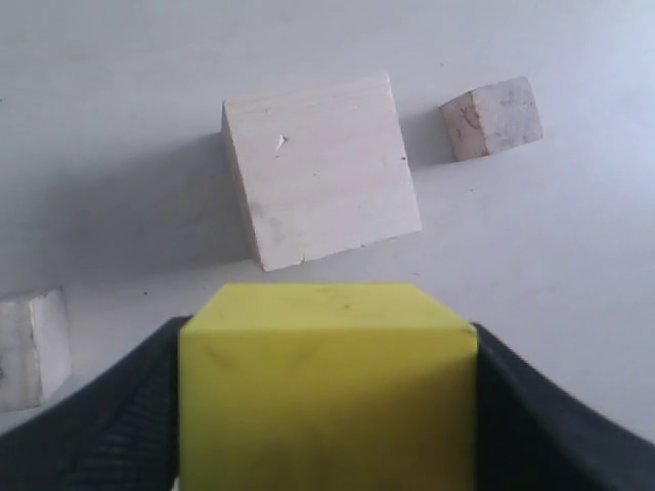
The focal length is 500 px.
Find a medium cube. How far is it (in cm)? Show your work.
Pixel: (32, 348)
Edge pixels: (35, 295), (35, 406)
Apparent size = 406 - 295 = 111 px
True size ~ 5.1 cm
Distance = focal length * true size / apparent size = 500 * 5.1 / 111 = 23.0 cm
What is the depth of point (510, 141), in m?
0.297
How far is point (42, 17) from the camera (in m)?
0.279
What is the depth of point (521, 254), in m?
0.344
